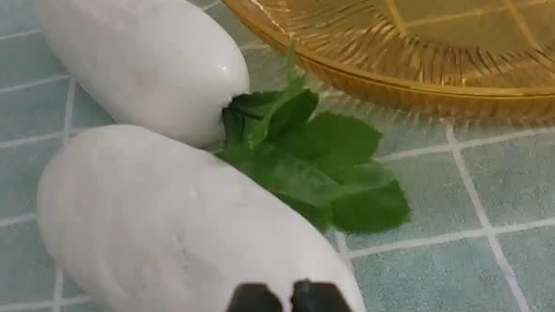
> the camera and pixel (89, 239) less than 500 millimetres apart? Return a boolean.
True
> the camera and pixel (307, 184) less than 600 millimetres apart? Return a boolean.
True
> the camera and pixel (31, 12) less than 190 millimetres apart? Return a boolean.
False
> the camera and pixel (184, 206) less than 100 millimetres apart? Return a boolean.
False
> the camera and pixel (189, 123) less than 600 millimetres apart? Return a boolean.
True
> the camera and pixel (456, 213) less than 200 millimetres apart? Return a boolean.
False
